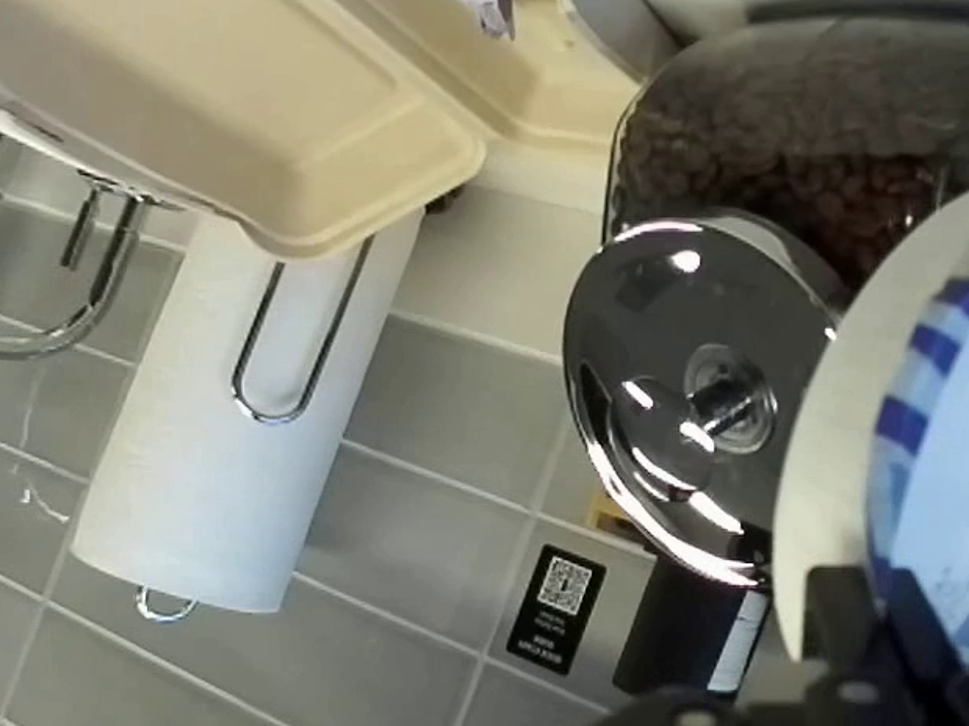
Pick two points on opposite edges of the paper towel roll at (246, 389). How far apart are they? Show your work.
Physical size ≈ 12.8 cm
Edge pixels: (145, 352), (345, 425)
Size in the image = sqrt((345 - 145)^2 + (425 - 352)^2) = 213 px
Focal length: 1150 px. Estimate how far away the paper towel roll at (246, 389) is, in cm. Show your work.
Distance = focal length * physical size / size in the image = 1150 * 12.8 / 213 = 69.1 cm
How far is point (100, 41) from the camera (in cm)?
56.1
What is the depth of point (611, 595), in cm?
70.4
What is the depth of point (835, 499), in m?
0.166
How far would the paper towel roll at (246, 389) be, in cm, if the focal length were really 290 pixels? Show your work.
Distance = focal length * physical size / size in the image = 290 * 12.8 / 213 = 17.4 cm
